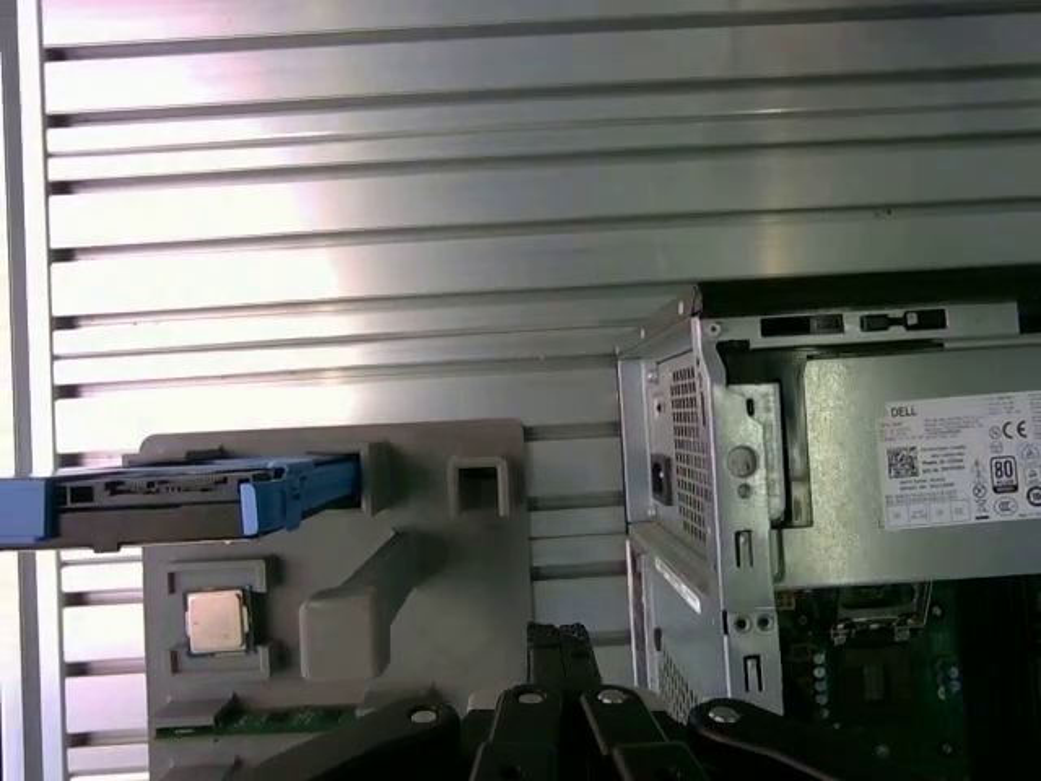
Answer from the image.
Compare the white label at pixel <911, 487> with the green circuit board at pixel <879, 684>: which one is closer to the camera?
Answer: the white label
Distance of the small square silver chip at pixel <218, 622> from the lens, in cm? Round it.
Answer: about 34 cm
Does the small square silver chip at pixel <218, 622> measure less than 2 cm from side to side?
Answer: no
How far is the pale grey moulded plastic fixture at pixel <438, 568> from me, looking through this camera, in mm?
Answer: about 360 mm
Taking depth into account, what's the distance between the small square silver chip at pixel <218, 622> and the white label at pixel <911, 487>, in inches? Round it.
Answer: about 13 in
